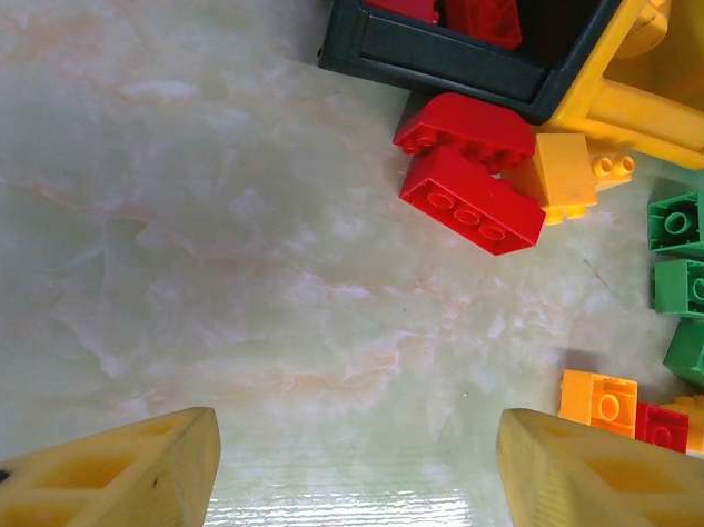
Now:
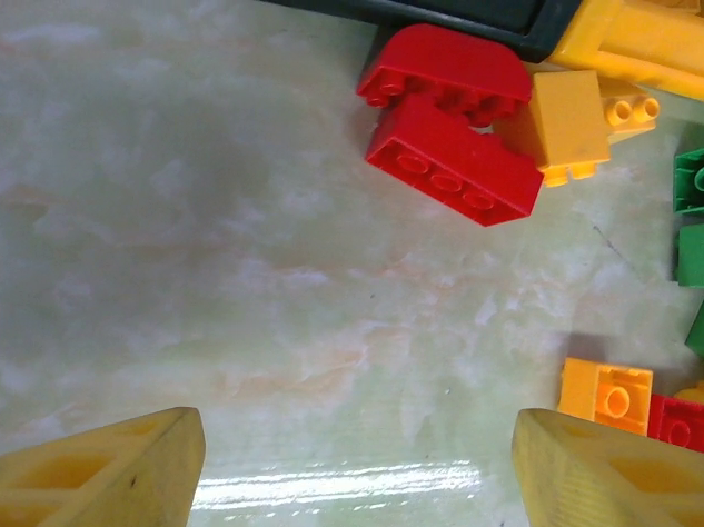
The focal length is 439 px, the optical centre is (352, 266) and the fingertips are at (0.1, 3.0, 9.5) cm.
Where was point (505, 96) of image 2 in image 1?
[514, 150]
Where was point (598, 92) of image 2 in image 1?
[587, 150]
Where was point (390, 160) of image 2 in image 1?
[422, 197]
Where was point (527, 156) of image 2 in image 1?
[532, 197]
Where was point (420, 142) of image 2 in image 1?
[449, 183]
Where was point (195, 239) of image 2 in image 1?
[262, 255]
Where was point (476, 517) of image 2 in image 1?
[490, 511]
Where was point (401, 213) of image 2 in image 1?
[428, 242]
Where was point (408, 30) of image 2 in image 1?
[441, 97]
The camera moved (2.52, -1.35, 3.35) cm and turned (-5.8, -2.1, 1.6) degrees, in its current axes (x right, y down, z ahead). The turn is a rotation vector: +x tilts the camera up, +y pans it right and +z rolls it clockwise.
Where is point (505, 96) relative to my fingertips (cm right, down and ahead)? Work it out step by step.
Same point in image 1: (514, 150)
Lens distortion: small
Corrected for the turn = (514, 150) rotated by (5.8, 2.1, -1.6) degrees = (534, 94)
Parallax in x = 534 - 505 = 29 px
Pixels from centre = 534 - 352 = 182 px
Depth = (focal length · move right - pixels from centre · move ahead) / parallax = (439 · 2.52 - 182 · 3.35) / 29 = (1106.28 - 609.7) / 29 = 496.58 / 29 = 17.1 cm
Right of the camera = (x - centre x) · depth / focal length = (505 - 352) · 17.1 / 439 = 6.0 cm
Down from the camera = (y - centre y) · depth / focal length = (96 - 266) · 17.1 / 439 = -6.6 cm
From the fingertips = (right, down, depth) - fingertips = (6.0, -6.6, 17.1) - (0.1, 3.0, 9.5) = (5.9, -9.6, 7.6) cm
Would the fingertips close on that exact spot? no
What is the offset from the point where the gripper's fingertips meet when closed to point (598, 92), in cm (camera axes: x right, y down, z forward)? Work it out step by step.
Same point in image 1: (587, 150)
Lens distortion: small
Corrected for the turn = (587, 150) rotated by (5.8, 2.1, -1.6) degrees = (612, 91)
Parallax in x = 612 - 598 = 14 px
Pixels from centre = 612 - 352 = 260 px
Depth = (focal length · move right - pixels from centre · move ahead) / parallax = (439 · 2.52 - 260 · 3.35) / 14 = (1106.28 - 871) / 14 = 235.28 / 14 = 16.8 cm
Right of the camera ≈ 9.5 cm
Down from the camera ≈ -6.8 cm
From the fingertips = (right, down, depth) - fingertips = (9.5, -6.8, 16.8) - (0.1, 3.0, 9.5) = (9.4, -9.8, 7.3) cm
Would the fingertips close on that exact spot? no
